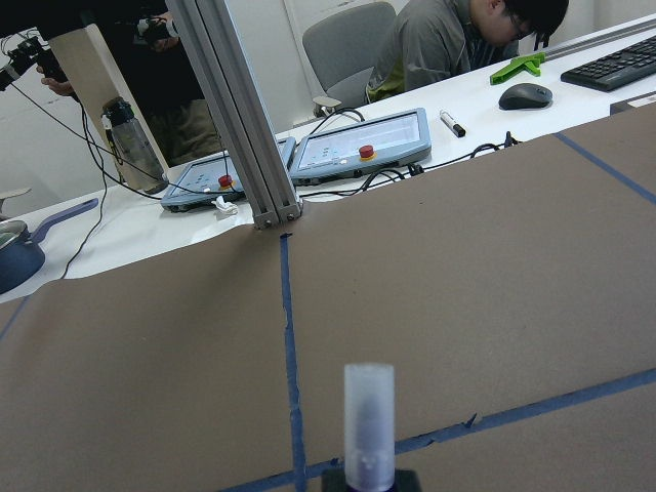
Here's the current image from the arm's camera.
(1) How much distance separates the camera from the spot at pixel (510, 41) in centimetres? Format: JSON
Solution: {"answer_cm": 146.9}
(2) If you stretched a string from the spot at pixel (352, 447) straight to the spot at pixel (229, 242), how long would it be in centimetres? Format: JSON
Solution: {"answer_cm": 54.1}
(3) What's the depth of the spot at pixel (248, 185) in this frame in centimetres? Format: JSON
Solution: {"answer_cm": 62.2}
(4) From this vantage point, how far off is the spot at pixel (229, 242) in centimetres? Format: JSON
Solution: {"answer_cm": 66.6}
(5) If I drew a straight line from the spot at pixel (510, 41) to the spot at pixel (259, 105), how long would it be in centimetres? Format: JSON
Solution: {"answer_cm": 120.2}
